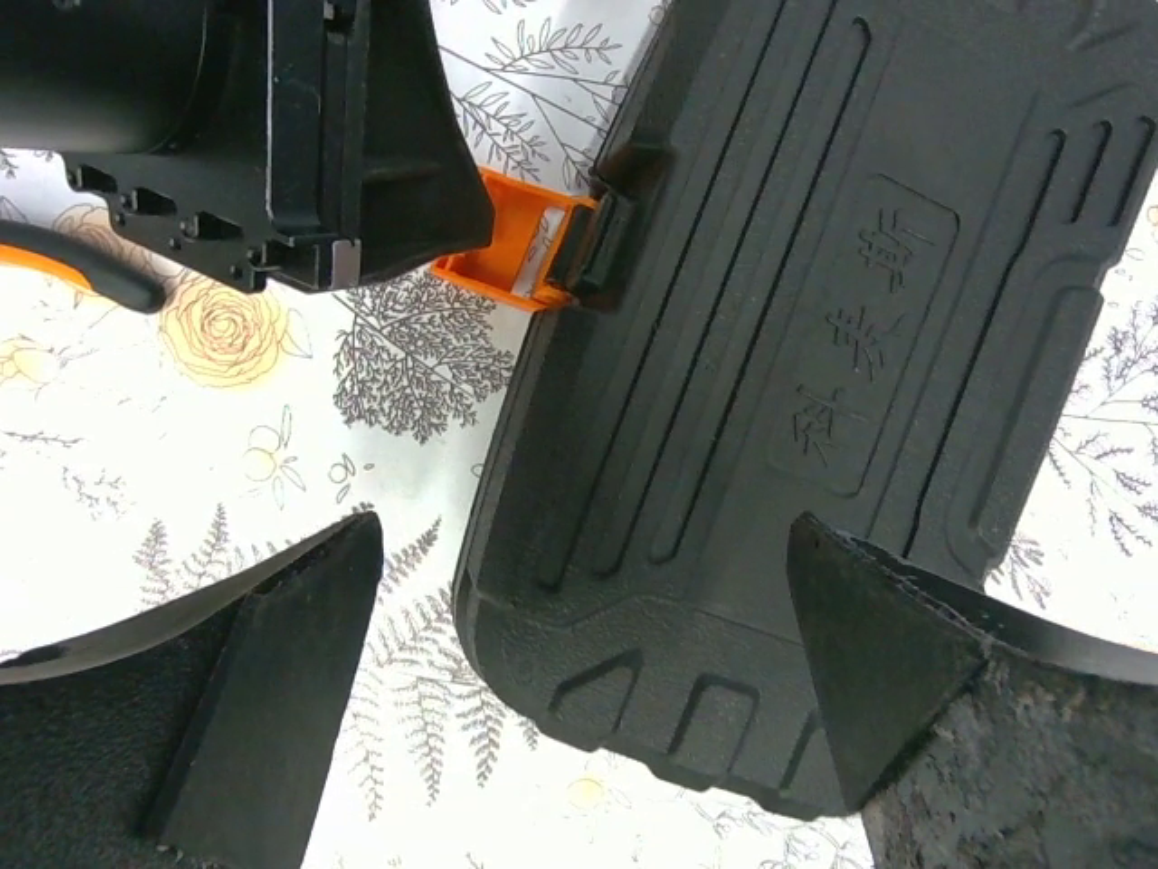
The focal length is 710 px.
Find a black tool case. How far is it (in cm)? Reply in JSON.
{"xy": [871, 203], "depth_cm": 17.4}
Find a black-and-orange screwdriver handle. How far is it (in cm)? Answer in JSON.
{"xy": [29, 245], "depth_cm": 19.2}
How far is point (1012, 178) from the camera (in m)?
0.180
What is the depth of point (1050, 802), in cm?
6.5
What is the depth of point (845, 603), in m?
0.115
